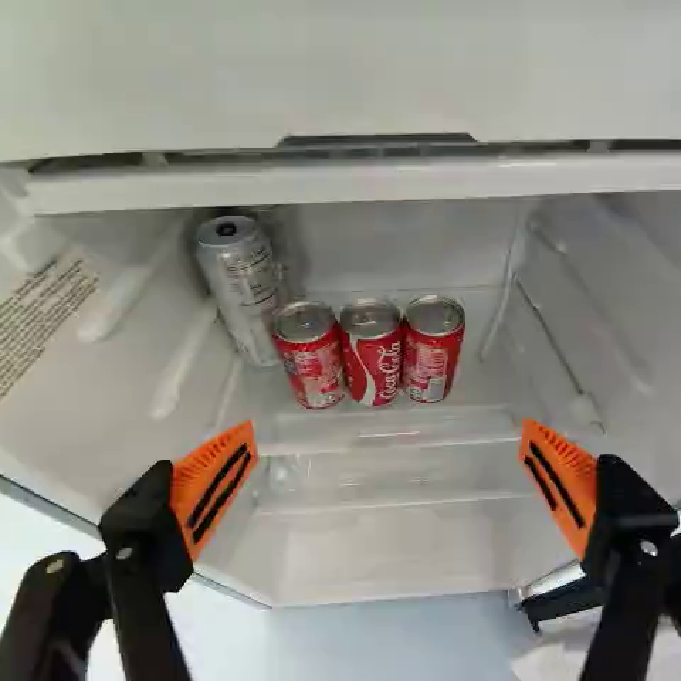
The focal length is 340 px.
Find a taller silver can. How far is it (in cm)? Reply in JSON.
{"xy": [240, 287], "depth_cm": 31.3}
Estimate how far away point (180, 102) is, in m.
0.13
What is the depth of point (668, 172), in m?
0.16
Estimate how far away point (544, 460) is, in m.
0.15
